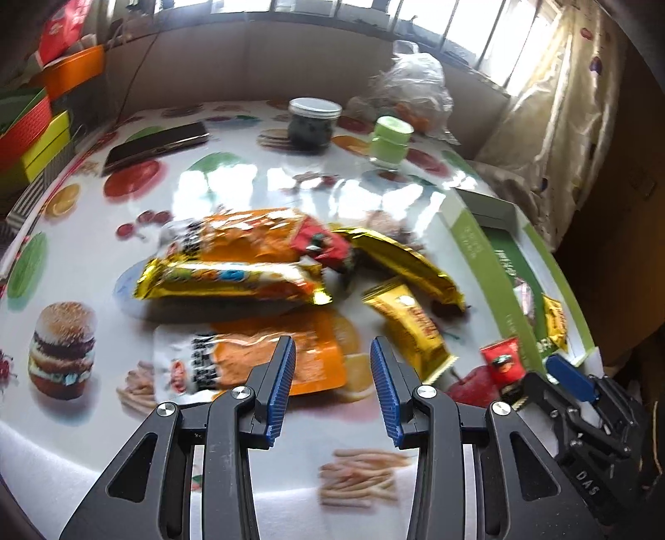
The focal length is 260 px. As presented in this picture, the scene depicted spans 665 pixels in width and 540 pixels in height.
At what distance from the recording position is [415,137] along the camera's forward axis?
45.5 cm

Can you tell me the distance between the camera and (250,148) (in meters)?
0.29

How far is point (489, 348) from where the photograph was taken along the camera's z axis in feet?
0.60

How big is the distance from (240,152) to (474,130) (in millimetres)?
698

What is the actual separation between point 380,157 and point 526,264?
9.95 inches

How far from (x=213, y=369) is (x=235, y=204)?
157 millimetres

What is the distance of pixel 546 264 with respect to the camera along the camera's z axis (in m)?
0.26

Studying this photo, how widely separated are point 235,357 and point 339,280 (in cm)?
9.7

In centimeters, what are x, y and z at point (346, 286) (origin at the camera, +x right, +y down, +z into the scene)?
(1.2, 0.6, 19.1)

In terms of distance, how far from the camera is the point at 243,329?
0.15m

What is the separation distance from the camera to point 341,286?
0.20 m

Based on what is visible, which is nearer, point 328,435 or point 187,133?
point 328,435

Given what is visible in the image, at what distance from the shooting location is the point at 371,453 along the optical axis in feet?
0.42

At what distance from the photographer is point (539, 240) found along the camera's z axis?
263 millimetres

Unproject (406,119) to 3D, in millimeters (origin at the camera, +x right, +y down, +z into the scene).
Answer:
(157, -333, 440)

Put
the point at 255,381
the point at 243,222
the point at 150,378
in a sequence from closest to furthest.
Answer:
the point at 255,381 → the point at 150,378 → the point at 243,222

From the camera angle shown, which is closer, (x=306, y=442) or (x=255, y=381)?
(x=255, y=381)
